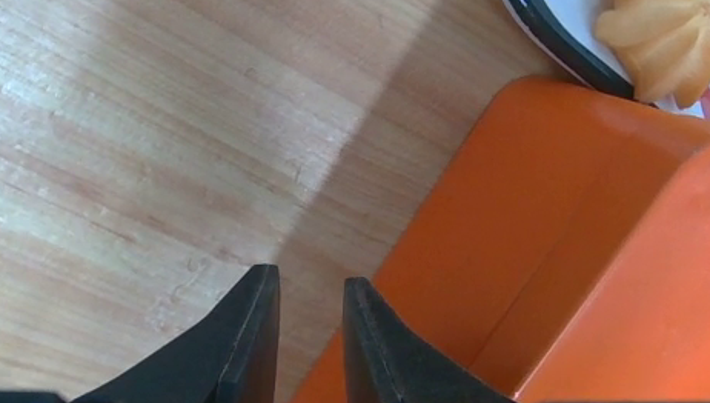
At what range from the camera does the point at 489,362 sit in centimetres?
13.9

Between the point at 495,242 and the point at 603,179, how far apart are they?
0.03 m

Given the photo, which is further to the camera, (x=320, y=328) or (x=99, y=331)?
(x=320, y=328)

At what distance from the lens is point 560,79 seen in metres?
0.17

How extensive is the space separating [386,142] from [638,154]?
58 millimetres

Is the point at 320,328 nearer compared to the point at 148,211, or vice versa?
the point at 148,211

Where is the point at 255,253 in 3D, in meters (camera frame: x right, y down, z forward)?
(-0.025, 0.013, 0.166)

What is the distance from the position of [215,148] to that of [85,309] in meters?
0.05

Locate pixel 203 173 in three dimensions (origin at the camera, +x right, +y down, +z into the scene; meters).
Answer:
(-0.036, -0.007, 0.154)

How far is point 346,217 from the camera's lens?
170 millimetres

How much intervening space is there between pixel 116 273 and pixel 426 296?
0.07 m

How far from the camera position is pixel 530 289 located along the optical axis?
0.14 meters

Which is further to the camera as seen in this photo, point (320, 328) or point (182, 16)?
point (320, 328)

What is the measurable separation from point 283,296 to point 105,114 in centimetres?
6.4

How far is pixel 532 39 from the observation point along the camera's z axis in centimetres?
15.8

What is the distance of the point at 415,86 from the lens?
16.4cm

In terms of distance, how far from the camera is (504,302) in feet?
0.47

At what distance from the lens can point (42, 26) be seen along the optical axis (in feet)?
0.43

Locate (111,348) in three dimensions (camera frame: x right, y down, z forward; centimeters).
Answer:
(-6.1, 3.7, 16.2)

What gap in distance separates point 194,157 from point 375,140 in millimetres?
45

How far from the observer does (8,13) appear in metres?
0.13
